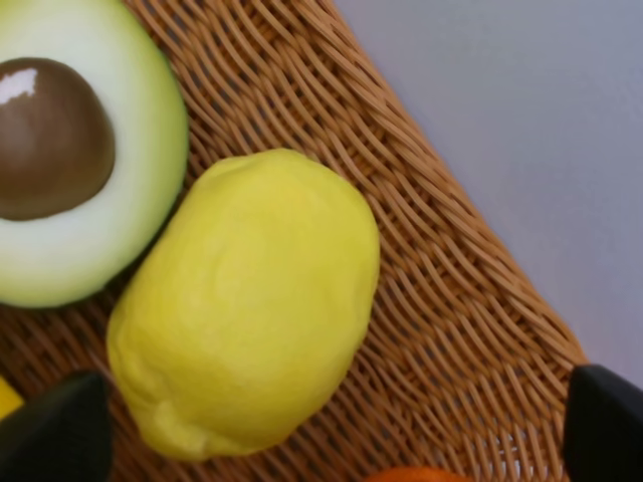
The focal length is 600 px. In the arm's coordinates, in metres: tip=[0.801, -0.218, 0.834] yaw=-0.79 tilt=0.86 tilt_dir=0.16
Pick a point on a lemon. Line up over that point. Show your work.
Lemon: at (246, 302)
Where the gripper would land: (293, 401)
Error right in the image ≈ -0.013 m
Error up in the image ≈ 0.021 m
Image right, in the arm's axes = (cos(yaw), sin(yaw)) = (cos(-0.79), sin(-0.79)) = (0.704, -0.710)
Image up, in the arm's axes = (-sin(yaw), cos(yaw)) = (0.710, 0.704)
Move = error right × image right + error up × image up = -0.013 × (0.704, -0.710) + 0.021 × (0.710, 0.704) = (0.006, 0.024) m
Target = tip + move = (0.801, -0.218) + (0.006, 0.024) = (0.807, -0.194) m
Length of the move = √(0.006² + 0.024²) = 0.025 m
Lined up to begin with (within 0.02 m)? 0.025 ≥ 0.02, so no
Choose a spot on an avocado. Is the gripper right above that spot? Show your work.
Avocado: at (70, 151)
Where the gripper would land: (293, 401)
Error right in the image ≈ -0.048 m
Error up in the image ≈ 0.054 m
Image right, in the arm's axes = (cos(yaw), sin(yaw)) = (cos(-0.79), sin(-0.79)) = (0.704, -0.710)
Image up, in the arm's axes = (-sin(yaw), cos(yaw)) = (0.710, 0.704)
Move = error right × image right + error up × image up = -0.048 × (0.704, -0.710) + 0.054 × (0.710, 0.704) = (0.005, 0.072) m
Target = tip + move = (0.801, -0.218) + (0.005, 0.072) = (0.806, -0.146) m
Length of the move = √(0.005² + 0.072²) = 0.072 m
Lined up (within 0.02 m)? 0.072 ≥ 0.02, so no
